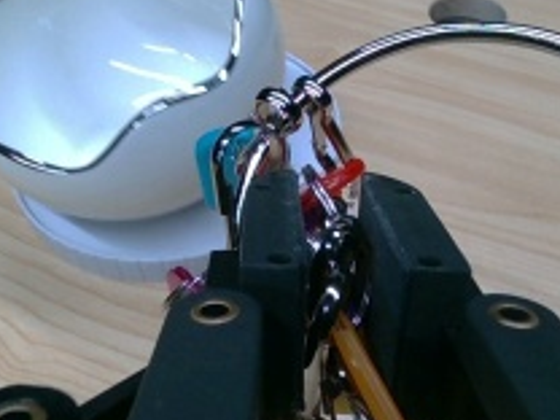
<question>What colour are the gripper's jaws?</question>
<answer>The gripper's jaws are black.</answer>
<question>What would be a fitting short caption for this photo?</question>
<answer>Gripper holding a bunch of trinkets</answer>
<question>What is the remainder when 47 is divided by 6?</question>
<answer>Five</answer>
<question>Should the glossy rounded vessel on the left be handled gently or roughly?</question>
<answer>Gently</answer>
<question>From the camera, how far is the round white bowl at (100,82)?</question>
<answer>I'd estimate 28.8 centimetres.</answer>
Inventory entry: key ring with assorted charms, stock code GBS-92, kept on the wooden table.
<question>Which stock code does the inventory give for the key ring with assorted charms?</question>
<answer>The stock code is GBS-92.</answer>
